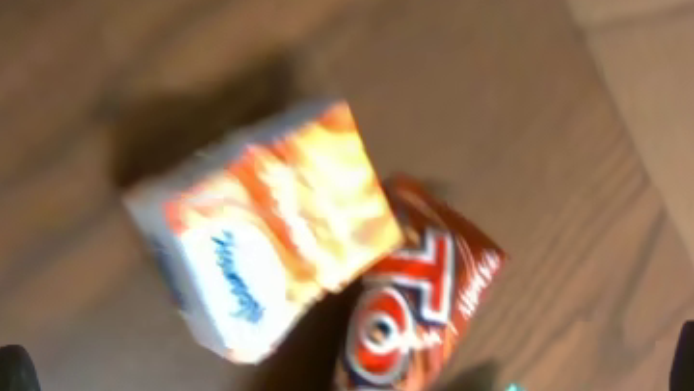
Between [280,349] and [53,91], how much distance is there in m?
0.114

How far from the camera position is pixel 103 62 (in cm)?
18.8

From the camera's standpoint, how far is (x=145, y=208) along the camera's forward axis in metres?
0.177

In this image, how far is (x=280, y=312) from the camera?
0.188 metres

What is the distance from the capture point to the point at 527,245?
296 millimetres

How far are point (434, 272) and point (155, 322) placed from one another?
0.308 feet

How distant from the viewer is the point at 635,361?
346 mm

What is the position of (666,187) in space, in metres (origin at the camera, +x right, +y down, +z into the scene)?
(0.173, -0.004, 0.340)

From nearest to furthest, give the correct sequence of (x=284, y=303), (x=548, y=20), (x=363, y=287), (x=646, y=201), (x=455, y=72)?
(x=284, y=303)
(x=363, y=287)
(x=455, y=72)
(x=548, y=20)
(x=646, y=201)

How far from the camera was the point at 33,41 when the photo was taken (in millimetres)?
176

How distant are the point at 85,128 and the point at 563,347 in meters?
0.243

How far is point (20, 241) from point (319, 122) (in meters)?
0.093

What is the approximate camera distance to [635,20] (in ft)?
0.944

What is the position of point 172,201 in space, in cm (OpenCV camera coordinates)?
(-4.8, 0.1, 17.3)

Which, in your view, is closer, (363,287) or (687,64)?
(363,287)

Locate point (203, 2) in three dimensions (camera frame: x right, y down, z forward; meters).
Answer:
(-0.048, -0.065, 0.205)

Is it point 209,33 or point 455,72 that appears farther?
point 455,72

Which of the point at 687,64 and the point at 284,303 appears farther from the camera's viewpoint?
the point at 687,64

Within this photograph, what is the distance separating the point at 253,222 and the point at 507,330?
0.513 feet

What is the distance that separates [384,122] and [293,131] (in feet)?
0.220

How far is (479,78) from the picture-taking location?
275 millimetres

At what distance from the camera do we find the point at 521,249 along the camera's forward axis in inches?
11.54

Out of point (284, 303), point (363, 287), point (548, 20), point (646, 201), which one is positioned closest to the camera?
point (284, 303)
